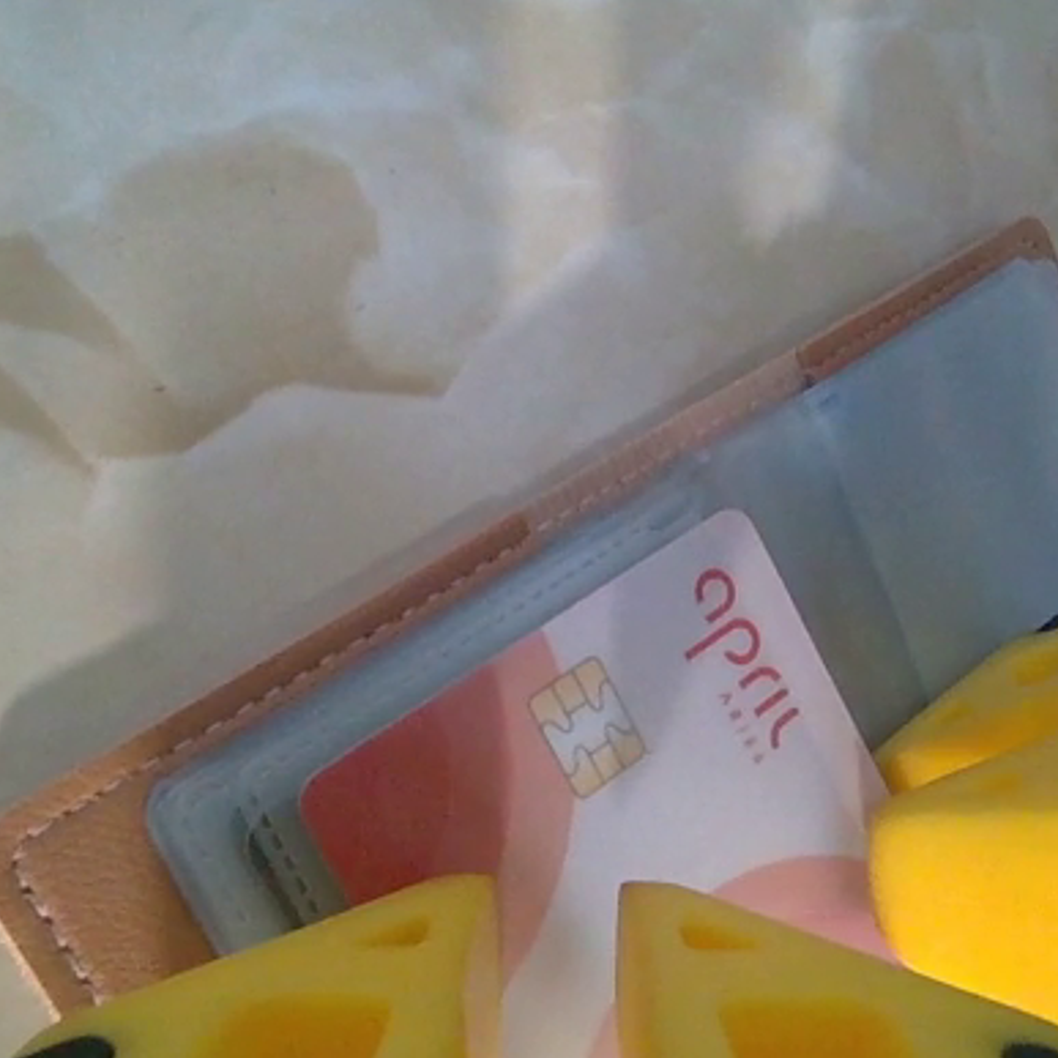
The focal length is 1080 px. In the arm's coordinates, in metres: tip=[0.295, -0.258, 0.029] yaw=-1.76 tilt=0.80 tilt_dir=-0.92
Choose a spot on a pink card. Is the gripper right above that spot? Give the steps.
Pink card: pixel (673, 701)
Where the gripper would land: (521, 922)
Offset right in the picture ~ 0.015 m
Offset up in the picture ~ 0.020 m
Picture right, in the arm's axes = (cos(yaw), sin(yaw)) = (cos(-1.76), sin(-1.76)) = (-0.188, -0.982)
Picture up, in the arm's axes = (-sin(yaw), cos(yaw)) = (0.982, -0.188)
Move = offset right * picture right + offset up * picture up = 0.015 * (-0.188, -0.982) + 0.020 * (0.982, -0.188) = (0.017, -0.018) m
New position = tip + move = (0.295, -0.258) + (0.017, -0.018) = (0.312, -0.276) m
Distance to move = sqrt(0.017**2 + (-0.018)**2) = 0.025 m
Lined up (within 0.02 m)? 0.025 >= 0.02, so no
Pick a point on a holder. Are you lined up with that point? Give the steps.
Holder: pixel (947, 449)
Where the gripper would land: (521, 922)
Offset right in the picture ~ 0.068 m
Offset up in the picture ~ 0.053 m
Picture right, in the arm's axes = (cos(yaw), sin(yaw)) = (cos(-1.76), sin(-1.76)) = (-0.188, -0.982)
Picture up, in the arm's axes = (-sin(yaw), cos(yaw)) = (0.982, -0.188)
Move = offset right * picture right + offset up * picture up = 0.068 * (-0.188, -0.982) + 0.053 * (0.982, -0.188) = (0.039, -0.077) m
New position = tip + move = (0.295, -0.258) + (0.039, -0.077) = (0.334, -0.335) m
Distance to move = sqrt(0.039**2 + (-0.077)**2) = 0.086 m
Lined up (within 0.02 m)? 0.086 >= 0.02, so no
